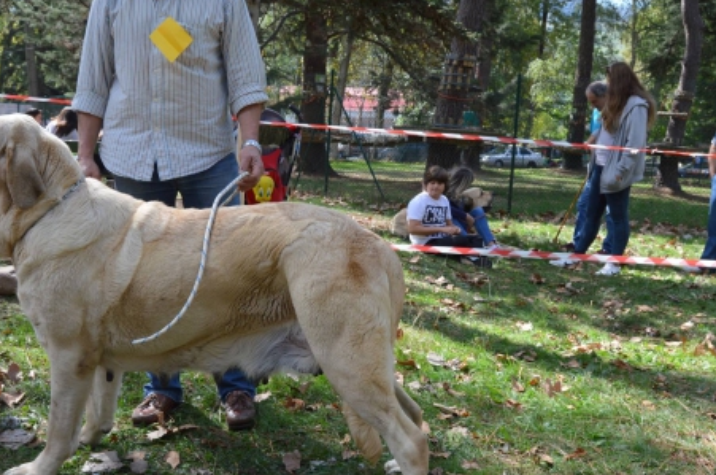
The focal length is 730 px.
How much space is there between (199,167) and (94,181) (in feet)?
2.27

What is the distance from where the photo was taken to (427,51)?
12.9m

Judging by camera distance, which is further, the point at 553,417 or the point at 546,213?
the point at 546,213

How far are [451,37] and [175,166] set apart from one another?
30.6 ft

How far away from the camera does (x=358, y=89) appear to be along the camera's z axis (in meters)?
53.4

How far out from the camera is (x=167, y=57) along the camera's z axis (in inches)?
141

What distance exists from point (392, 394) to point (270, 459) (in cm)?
92

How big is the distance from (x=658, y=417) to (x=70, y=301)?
3.22 meters

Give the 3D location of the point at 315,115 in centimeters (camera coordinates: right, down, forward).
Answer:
(-105, -298, 1791)

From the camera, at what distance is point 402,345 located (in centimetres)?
514

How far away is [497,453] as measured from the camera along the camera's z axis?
12.0ft

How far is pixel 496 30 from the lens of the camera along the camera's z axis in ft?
69.9

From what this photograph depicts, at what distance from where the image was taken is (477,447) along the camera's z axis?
12.1 ft

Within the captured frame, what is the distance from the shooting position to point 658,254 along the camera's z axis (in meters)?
9.58

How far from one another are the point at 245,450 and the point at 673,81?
3600 cm

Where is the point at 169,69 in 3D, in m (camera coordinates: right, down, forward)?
(-0.94, -0.84, 3.62)

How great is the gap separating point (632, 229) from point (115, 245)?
34.5 ft

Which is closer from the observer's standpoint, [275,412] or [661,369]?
[275,412]

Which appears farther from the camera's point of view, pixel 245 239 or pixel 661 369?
pixel 661 369

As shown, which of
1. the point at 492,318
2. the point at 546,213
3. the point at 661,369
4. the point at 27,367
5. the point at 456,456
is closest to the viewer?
the point at 456,456

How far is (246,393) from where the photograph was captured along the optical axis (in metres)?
3.81

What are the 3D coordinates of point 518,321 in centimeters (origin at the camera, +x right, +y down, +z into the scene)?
(132, 69, 608)

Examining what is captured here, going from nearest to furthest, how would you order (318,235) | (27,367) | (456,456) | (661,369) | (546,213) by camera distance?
(318,235), (456,456), (27,367), (661,369), (546,213)
